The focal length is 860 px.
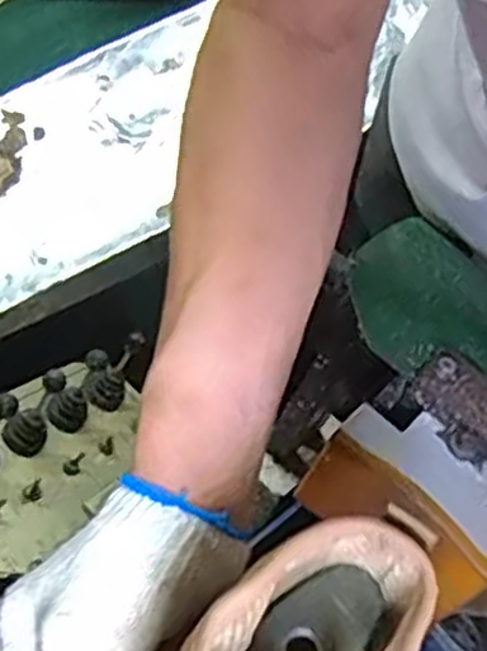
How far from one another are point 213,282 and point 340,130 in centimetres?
10.3

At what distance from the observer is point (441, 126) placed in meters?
0.56

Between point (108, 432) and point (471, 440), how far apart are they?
45.8 centimetres

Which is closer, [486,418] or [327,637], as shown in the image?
[327,637]

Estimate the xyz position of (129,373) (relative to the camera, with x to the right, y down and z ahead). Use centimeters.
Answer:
(-11.6, 4.9, 86.7)

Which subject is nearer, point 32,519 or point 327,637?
point 327,637

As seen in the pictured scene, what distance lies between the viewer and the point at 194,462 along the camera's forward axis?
1.217ft

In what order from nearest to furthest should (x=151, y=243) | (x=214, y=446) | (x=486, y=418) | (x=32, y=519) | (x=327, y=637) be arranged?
(x=327, y=637), (x=214, y=446), (x=486, y=418), (x=32, y=519), (x=151, y=243)

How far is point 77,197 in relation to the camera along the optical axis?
34.15 inches

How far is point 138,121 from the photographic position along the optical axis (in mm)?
897

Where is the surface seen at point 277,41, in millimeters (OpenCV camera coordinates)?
(16, -134, 403)

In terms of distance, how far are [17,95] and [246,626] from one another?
732 mm

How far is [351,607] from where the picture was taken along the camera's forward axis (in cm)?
32.6

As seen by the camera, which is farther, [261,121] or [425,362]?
[425,362]

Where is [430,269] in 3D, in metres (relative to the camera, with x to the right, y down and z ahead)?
(0.110, -0.033, 0.514)

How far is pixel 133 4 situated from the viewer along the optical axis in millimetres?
1013

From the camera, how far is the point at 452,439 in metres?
0.45

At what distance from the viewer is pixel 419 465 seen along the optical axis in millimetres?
440

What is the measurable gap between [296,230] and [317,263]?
2.1 centimetres

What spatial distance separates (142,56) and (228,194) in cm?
56.4

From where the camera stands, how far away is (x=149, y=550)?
1.144 feet

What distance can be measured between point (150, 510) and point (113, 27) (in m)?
0.79

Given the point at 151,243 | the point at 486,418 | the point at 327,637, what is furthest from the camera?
the point at 151,243
